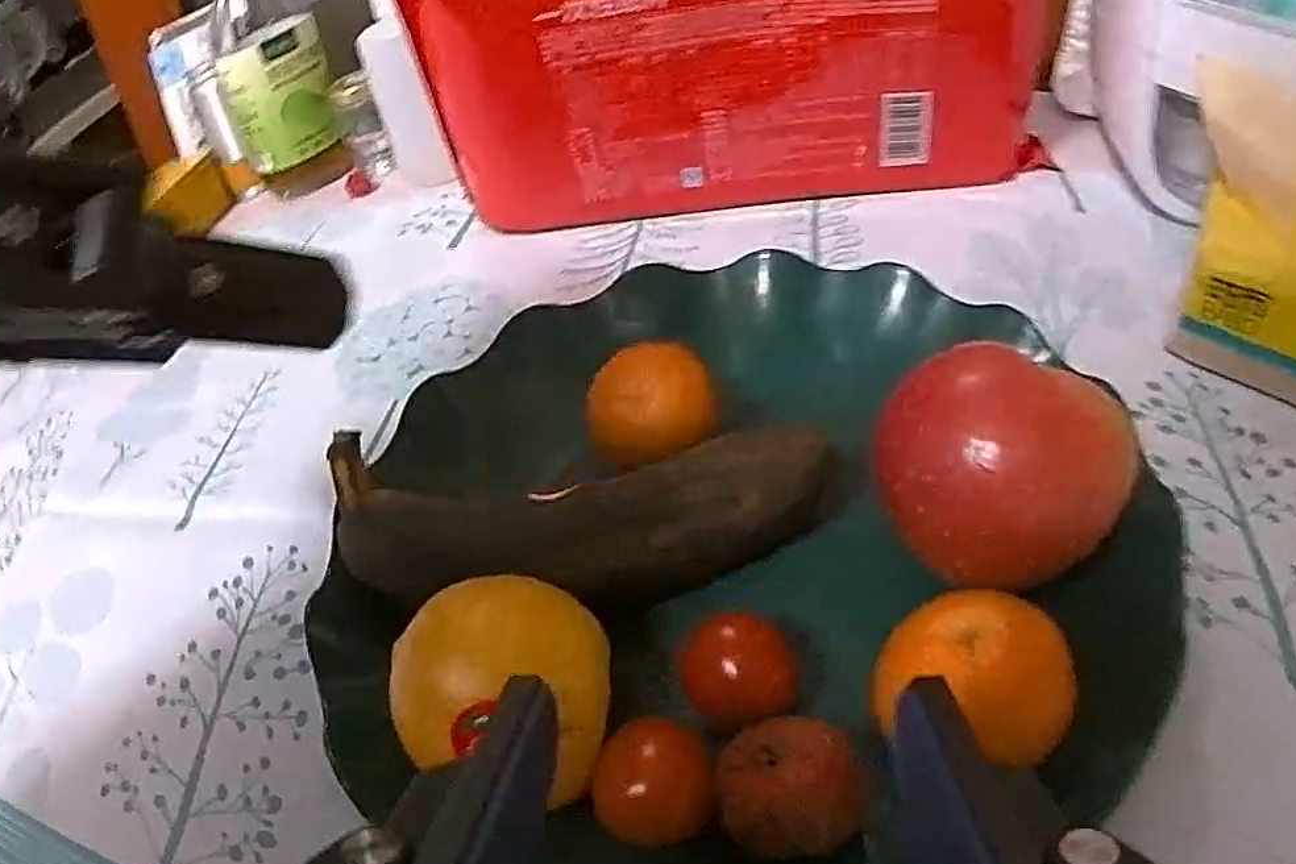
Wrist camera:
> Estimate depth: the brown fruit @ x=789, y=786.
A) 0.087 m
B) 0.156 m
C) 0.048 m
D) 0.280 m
B) 0.156 m
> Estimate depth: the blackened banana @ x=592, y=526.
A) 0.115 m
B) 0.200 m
B) 0.200 m
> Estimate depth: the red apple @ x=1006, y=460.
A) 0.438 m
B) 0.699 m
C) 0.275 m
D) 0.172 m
D) 0.172 m
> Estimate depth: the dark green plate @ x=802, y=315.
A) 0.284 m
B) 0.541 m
A) 0.284 m
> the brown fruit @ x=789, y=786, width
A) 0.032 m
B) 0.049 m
A) 0.032 m
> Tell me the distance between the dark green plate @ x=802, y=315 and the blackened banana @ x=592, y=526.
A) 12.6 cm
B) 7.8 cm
A) 12.6 cm
